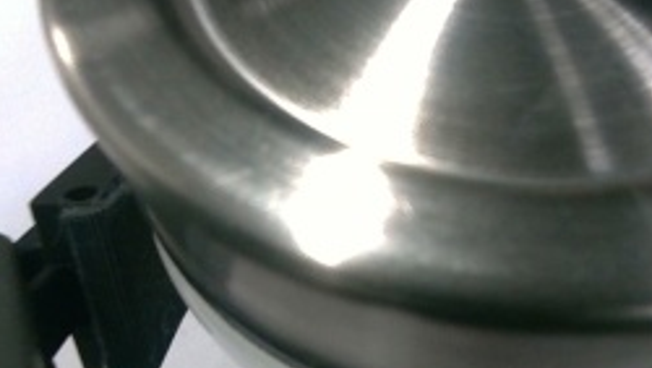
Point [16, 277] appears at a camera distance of 3 in.
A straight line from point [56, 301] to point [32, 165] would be 8 in long.
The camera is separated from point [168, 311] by 4 in.
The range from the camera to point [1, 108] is 11 in.
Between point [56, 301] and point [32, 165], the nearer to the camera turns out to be point [56, 301].
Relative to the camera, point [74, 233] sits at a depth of 3 in.
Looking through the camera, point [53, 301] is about 3 in away.
